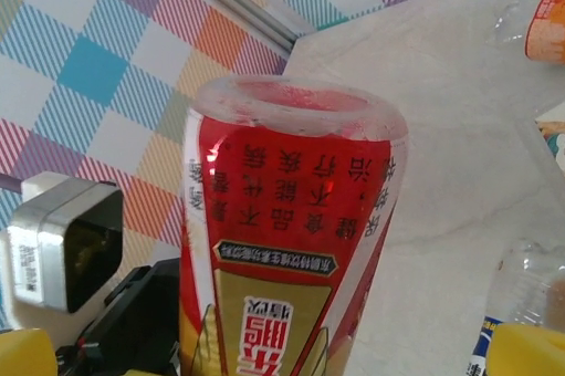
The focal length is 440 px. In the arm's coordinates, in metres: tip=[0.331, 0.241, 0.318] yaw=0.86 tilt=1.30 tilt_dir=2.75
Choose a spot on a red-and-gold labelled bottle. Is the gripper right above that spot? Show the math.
Red-and-gold labelled bottle: pixel (284, 249)
Going straight down, the gripper lands: below the picture
Error right in the picture ≈ -0.007 m
Error up in the picture ≈ 0.034 m
Picture right, in the arm's axes = (cos(yaw), sin(yaw)) = (cos(0.86), sin(0.86)) = (0.652, 0.758)
Picture up, in the arm's axes = (-sin(yaw), cos(yaw)) = (-0.758, 0.652)
Move = error right × picture right + error up × picture up = -0.007 × (0.652, 0.758) + 0.034 × (-0.758, 0.652) = (-0.030, 0.017) m
New position = tip + move = (0.331, 0.241) + (-0.030, 0.017) = (0.301, 0.258) m
Distance to move = √((-0.030)² + 0.017²) = 0.034 m
Lined up (within 0.02 m)? 0.034 ≥ 0.02, so no
